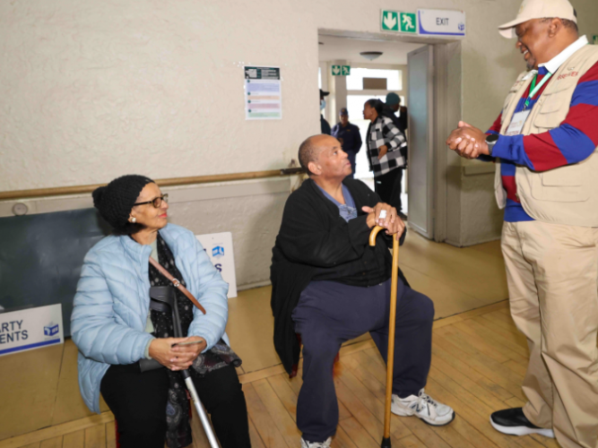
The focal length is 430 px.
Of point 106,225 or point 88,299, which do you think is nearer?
point 88,299

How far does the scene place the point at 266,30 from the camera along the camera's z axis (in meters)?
3.14

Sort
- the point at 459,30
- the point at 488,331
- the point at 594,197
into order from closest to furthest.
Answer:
the point at 594,197 < the point at 488,331 < the point at 459,30

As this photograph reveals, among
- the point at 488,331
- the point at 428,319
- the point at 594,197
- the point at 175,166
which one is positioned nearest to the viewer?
the point at 594,197

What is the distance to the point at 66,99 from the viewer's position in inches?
106

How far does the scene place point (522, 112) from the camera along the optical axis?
159 centimetres

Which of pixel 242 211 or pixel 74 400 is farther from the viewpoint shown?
pixel 242 211

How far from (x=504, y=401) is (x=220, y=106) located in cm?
251

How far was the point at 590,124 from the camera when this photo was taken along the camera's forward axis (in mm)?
1352

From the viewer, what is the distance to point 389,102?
5.15 meters

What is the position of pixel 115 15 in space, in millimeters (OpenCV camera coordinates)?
(-1162, -1318, 2729)

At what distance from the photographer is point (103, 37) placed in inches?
107

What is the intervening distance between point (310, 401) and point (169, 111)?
2.19 meters

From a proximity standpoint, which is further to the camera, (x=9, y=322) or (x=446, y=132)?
(x=446, y=132)

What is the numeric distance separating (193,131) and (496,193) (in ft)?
6.85

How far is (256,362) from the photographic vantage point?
237cm

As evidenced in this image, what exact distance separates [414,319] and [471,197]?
2.87 m

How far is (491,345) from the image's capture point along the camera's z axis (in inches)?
95.3

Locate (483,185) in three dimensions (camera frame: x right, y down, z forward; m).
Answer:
(1.86, -0.39, 4.35)

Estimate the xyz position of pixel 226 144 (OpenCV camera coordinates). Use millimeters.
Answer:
(-535, -584, 3180)

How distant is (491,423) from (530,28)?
1546mm

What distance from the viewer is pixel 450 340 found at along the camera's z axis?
8.21 ft

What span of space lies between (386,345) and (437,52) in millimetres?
3322
